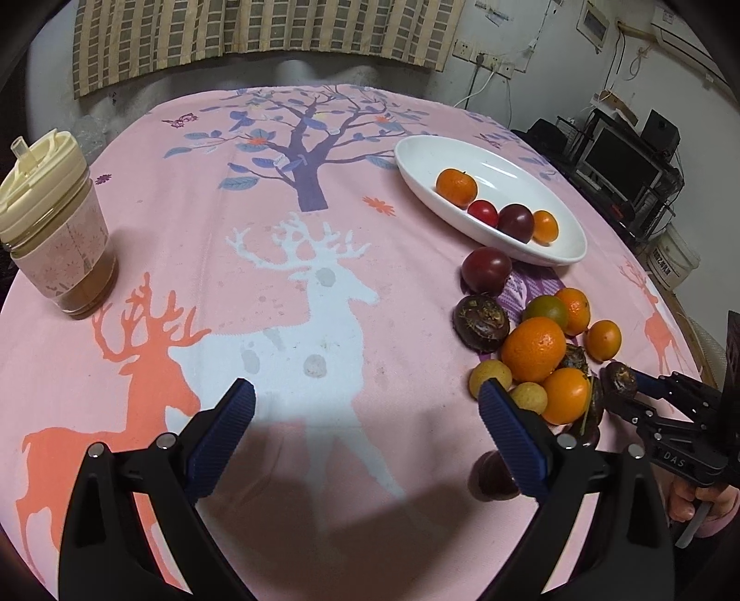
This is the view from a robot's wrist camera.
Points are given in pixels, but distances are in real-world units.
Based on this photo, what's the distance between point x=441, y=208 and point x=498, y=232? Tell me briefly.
Just about 2.1 inches.

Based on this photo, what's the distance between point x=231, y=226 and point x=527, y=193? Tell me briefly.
Just about 15.1 inches.

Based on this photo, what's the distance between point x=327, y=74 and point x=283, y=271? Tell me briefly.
Just about 40.8 inches.

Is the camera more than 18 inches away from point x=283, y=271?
nope

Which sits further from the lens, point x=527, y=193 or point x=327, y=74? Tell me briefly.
My answer is point x=327, y=74.

